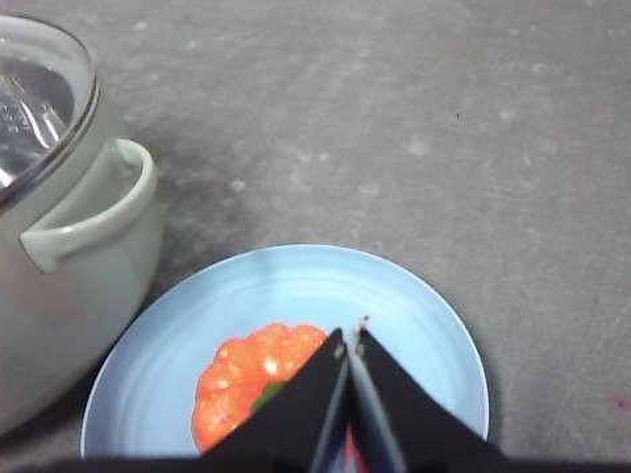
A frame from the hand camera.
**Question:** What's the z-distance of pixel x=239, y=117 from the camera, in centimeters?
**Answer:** 52.2cm

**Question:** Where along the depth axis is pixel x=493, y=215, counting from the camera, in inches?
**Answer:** 16.1in

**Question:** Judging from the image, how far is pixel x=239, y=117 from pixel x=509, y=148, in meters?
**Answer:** 0.230m

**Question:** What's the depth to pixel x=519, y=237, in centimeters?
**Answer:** 39.4cm

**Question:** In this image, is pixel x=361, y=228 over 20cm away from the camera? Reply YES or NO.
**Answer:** YES

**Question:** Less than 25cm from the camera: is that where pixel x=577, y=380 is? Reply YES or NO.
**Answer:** NO

